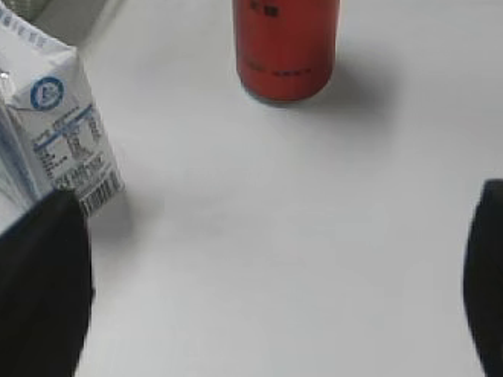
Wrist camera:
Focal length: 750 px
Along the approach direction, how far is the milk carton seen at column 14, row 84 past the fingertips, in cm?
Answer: Something like 16.2 centimetres.
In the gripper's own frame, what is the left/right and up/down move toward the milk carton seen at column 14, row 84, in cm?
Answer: You'd move 9.8 centimetres to the left and 4.2 centimetres down.
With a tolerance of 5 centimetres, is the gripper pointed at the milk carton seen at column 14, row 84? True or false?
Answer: False
